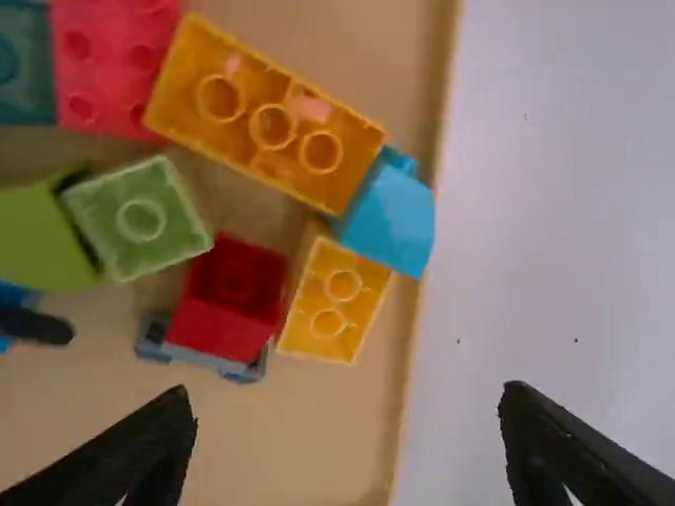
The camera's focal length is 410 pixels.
Compute the depth of the hollow-bottomed yellow block seen at (x=224, y=100) in camera coordinates. Use a full sentence.
The depth of the hollow-bottomed yellow block seen at (x=224, y=100) is 11.8 cm.
In order to align with the hollow-bottomed yellow block seen at (x=224, y=100), should the arm translate left or right? Use a full sentence.
Relative to the end effector, the hollow-bottomed yellow block seen at (x=224, y=100) falls on the left.
How far is the hollow-bottomed yellow block seen at (x=224, y=100) displaced vertically from the end effector's aim, in the end effector frame? Use a full sentence.
On the wrist cam picture, the hollow-bottomed yellow block seen at (x=224, y=100) is away from where the fingers aim, vertically, by 6.1 cm up.
